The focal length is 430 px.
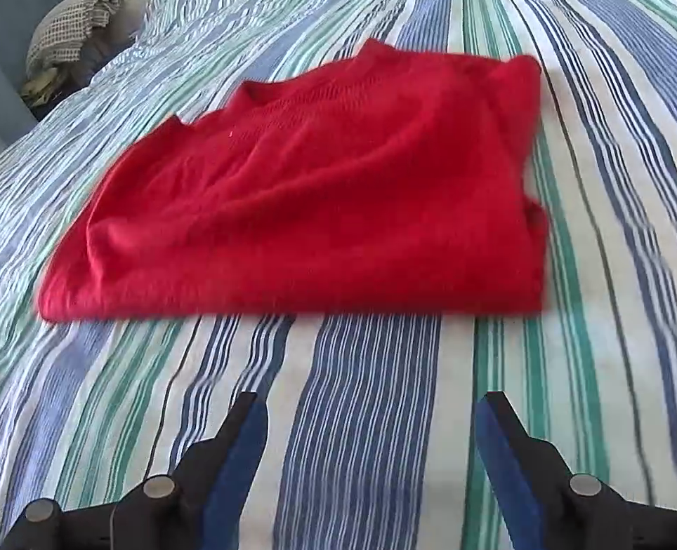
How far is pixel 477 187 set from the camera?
19.2 centimetres

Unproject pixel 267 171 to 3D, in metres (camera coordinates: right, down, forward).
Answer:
(-0.044, -0.063, 0.256)

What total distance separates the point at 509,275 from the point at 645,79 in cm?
19.3

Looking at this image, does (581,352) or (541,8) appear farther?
(541,8)

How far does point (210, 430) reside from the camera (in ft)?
0.554

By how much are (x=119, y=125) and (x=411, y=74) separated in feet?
1.644

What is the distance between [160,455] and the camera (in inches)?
6.63

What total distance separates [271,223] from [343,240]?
1.79 inches

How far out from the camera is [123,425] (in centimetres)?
18.6

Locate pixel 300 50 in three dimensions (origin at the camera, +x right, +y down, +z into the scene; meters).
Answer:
(-0.046, -0.256, 0.442)

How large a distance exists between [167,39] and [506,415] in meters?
1.389

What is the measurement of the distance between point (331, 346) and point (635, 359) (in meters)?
0.121

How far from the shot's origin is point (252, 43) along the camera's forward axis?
0.618 metres

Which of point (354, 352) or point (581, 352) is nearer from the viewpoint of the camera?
point (581, 352)

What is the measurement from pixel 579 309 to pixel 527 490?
0.102 metres

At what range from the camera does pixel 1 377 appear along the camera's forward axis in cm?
27.3

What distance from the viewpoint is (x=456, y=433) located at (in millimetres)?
139

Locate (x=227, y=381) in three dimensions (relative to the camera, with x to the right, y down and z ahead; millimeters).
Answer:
(-50, 47, 183)

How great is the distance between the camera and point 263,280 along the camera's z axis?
0.205 meters

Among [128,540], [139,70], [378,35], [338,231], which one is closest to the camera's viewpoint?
[128,540]

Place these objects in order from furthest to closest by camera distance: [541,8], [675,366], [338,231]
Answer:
[541,8], [338,231], [675,366]

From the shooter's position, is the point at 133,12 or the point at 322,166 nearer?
the point at 322,166

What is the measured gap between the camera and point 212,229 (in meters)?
0.238
